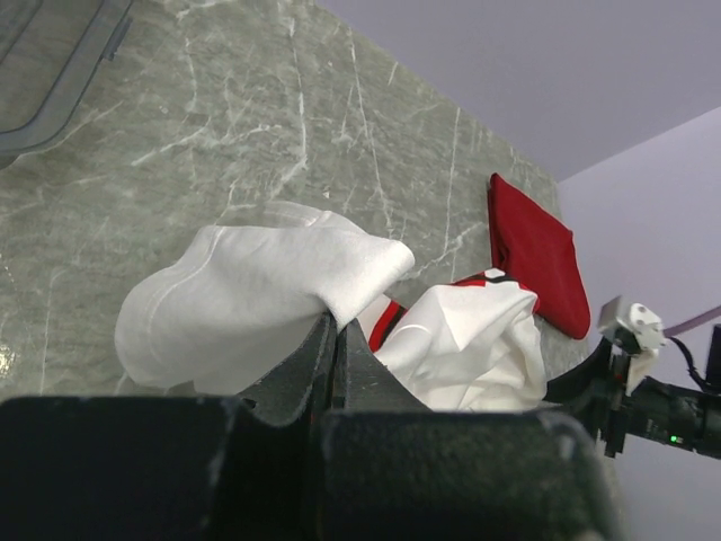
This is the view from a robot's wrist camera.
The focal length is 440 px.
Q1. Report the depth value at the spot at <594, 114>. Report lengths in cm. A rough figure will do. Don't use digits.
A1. seventy-eight centimetres

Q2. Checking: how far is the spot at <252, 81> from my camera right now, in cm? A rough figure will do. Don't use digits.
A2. forty-six centimetres

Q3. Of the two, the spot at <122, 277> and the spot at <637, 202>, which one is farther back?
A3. the spot at <637, 202>

